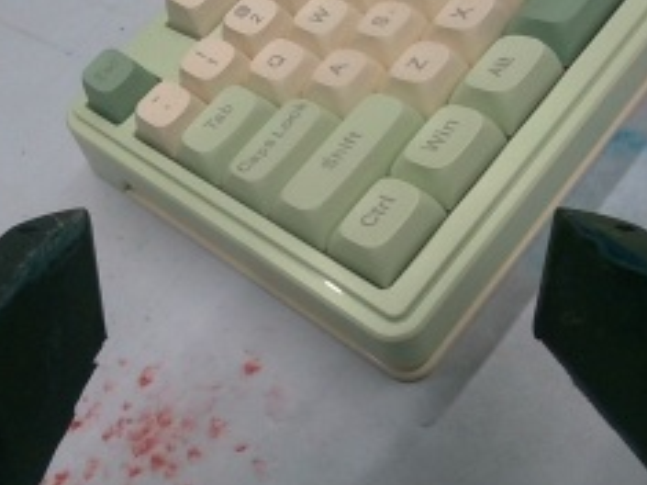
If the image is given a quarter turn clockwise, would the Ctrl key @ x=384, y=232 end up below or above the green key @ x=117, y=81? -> below
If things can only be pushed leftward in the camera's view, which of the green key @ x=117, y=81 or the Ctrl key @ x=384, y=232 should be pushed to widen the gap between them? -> the green key
